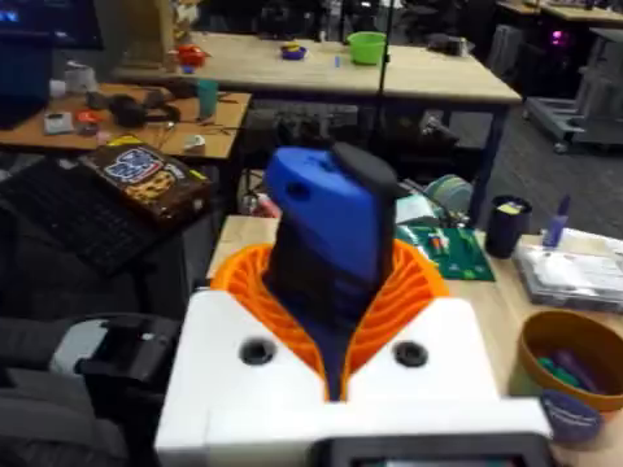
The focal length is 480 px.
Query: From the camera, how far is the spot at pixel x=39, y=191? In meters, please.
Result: The spot at pixel x=39, y=191 sits about 1.010 meters away.
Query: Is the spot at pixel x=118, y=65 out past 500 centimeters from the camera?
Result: no
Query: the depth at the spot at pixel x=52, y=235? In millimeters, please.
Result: Somewhere near 924 millimeters.
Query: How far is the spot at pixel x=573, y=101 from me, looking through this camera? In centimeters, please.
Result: Around 432.8 centimeters.
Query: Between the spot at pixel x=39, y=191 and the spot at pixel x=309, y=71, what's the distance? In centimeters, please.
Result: Just about 170.3 centimeters.
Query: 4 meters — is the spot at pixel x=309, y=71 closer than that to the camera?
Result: yes
